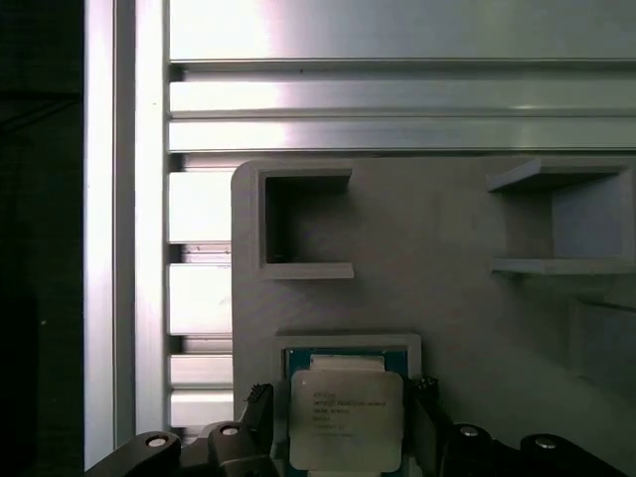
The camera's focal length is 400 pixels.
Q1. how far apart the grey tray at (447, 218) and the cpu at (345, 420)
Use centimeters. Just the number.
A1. 9.0

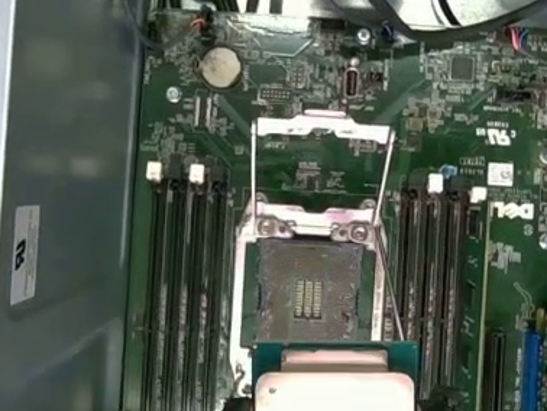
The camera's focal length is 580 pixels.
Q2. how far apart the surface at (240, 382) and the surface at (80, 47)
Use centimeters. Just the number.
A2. 17.7

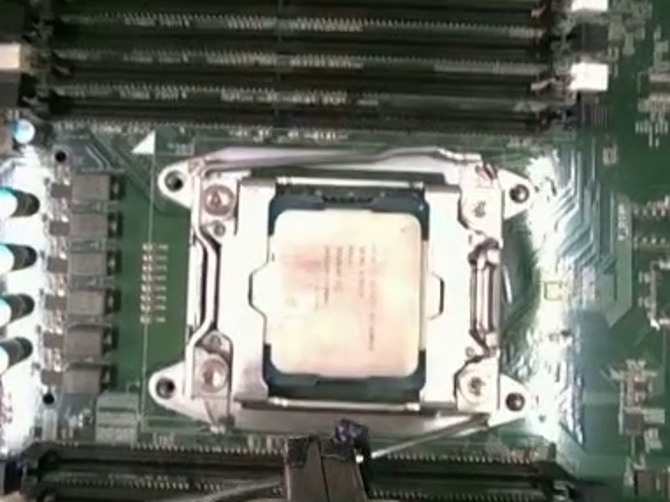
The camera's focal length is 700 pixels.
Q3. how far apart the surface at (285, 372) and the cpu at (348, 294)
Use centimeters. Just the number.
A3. 2.7

